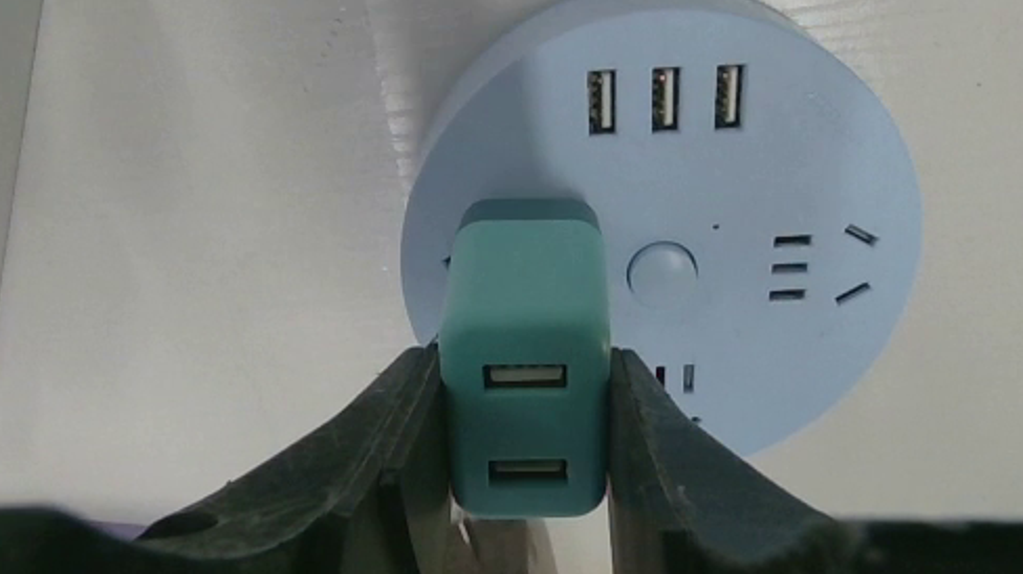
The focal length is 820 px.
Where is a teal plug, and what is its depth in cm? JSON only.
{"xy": [525, 334], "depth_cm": 11.6}
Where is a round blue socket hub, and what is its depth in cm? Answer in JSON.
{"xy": [745, 170], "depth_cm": 15.8}
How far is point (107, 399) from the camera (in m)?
0.211
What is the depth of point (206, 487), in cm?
22.6
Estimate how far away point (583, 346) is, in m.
0.117
